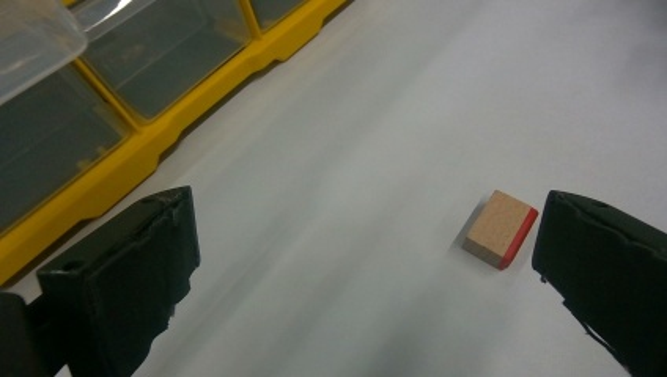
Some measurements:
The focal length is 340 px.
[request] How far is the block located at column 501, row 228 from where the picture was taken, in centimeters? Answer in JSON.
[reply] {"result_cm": 17.5}
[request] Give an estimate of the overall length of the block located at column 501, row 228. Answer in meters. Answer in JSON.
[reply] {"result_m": 0.037}
